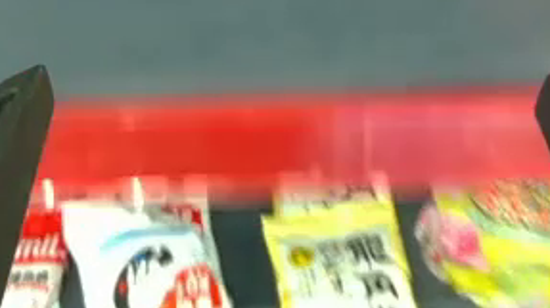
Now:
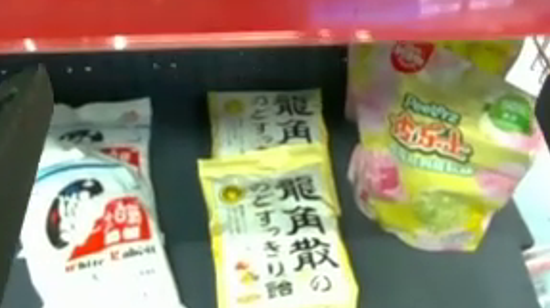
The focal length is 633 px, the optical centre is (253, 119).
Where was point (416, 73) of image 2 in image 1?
hidden
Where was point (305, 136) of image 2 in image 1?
[369, 191]
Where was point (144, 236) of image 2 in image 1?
[216, 306]
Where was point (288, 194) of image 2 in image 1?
[358, 256]
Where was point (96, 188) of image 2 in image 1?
[165, 256]
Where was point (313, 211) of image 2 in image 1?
[386, 276]
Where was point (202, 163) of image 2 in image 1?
[265, 221]
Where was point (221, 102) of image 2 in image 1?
hidden
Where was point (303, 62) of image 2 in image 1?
hidden
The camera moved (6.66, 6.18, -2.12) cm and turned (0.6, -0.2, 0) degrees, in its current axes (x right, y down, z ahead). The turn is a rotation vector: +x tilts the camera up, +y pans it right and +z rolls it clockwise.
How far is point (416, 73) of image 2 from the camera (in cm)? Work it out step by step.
In image 1: hidden, so can't triangulate
Depth ≈ 53.0 cm
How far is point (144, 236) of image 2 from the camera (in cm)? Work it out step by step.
In image 1: (216, 306)
Lens distortion: small
Corrected for the turn = (216, 306) rotated by (-0.6, 0.2, 0) degrees = (218, 313)
Shift in y = 313 - 236 = 77 px
Pixels from centre = 313 - 119 = 194 px
Depth = (focal length * move down - pixels from centre * move ahead) / shift = (633 * 6.18 - 194 * (-2.12)) / 77 = (3911.94 - (-411.28)) / 77 = 4323.22 / 77 = 56.1 cm
